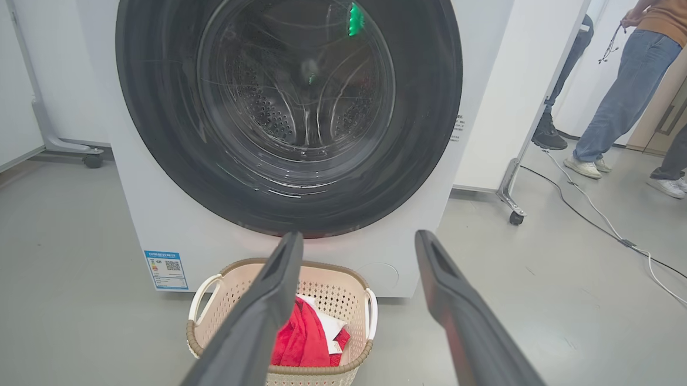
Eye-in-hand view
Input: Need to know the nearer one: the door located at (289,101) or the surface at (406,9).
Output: surface at (406,9)
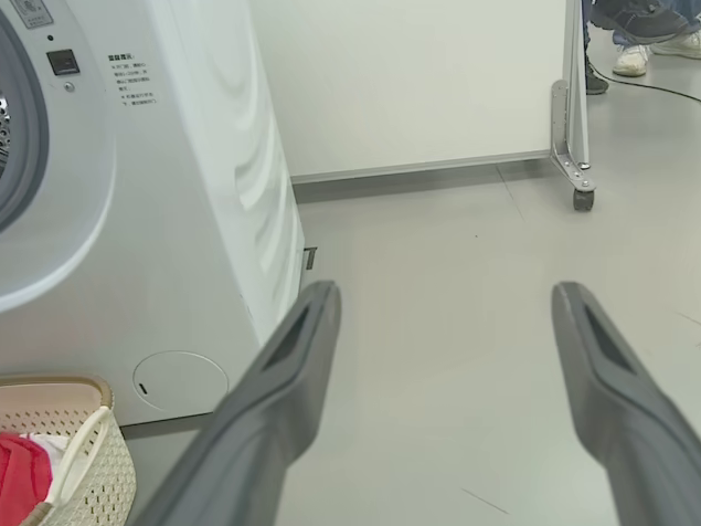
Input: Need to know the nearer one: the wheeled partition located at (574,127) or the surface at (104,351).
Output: surface at (104,351)
